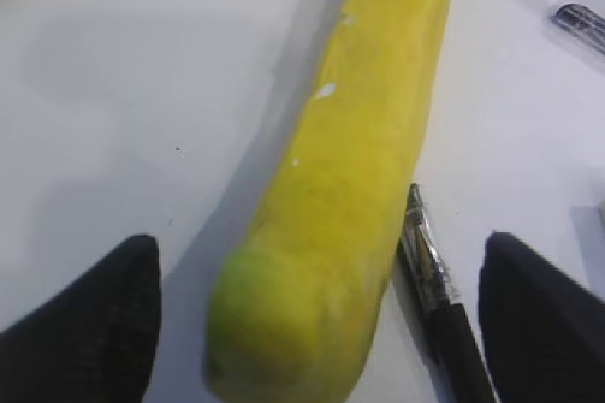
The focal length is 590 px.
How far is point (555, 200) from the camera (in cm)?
20.1
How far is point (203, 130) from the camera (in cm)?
19.5
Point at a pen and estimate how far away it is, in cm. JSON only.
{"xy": [451, 343], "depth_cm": 16.4}
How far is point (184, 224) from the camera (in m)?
0.178
